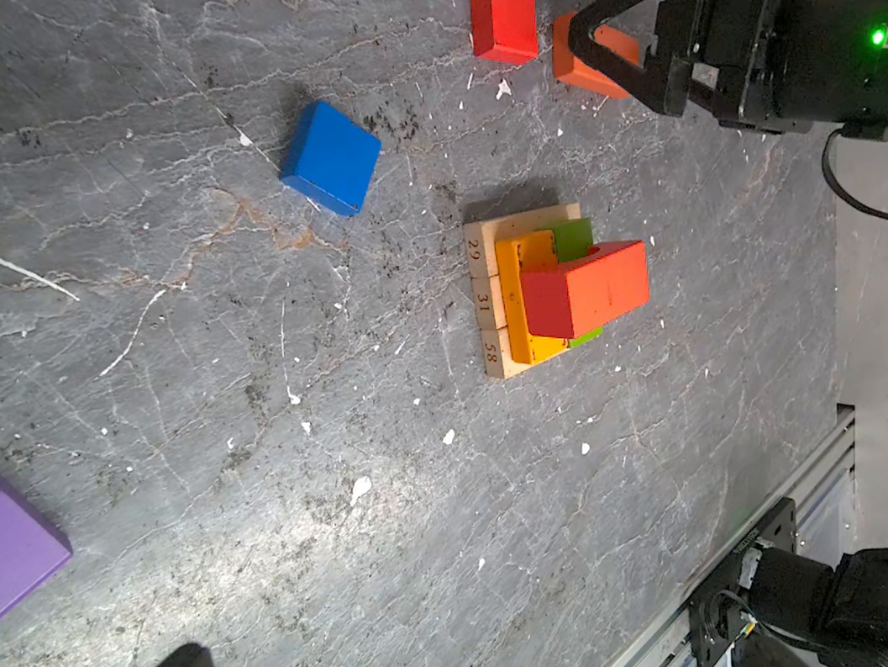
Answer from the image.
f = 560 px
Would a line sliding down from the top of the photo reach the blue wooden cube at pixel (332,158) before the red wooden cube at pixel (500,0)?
no

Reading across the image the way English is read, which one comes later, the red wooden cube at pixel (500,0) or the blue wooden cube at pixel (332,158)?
the red wooden cube

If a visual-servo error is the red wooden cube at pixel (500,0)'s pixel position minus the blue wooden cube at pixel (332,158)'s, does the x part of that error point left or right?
right

